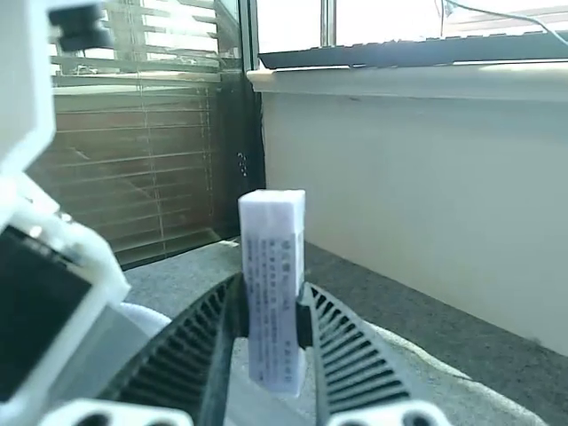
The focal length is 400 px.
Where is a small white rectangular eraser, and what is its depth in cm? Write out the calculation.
Position in the image: (273, 284)
Edge pixels: (247, 293), (300, 293)
Size in the image = 300 - 247 = 53 px
Actual size: about 1.6 cm
Depth = focal length * actual size / size in the image = 400 * 1.6 / 53 = 12.1 cm
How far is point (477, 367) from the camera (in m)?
0.367
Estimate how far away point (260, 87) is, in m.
0.594
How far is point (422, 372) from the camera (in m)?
0.363
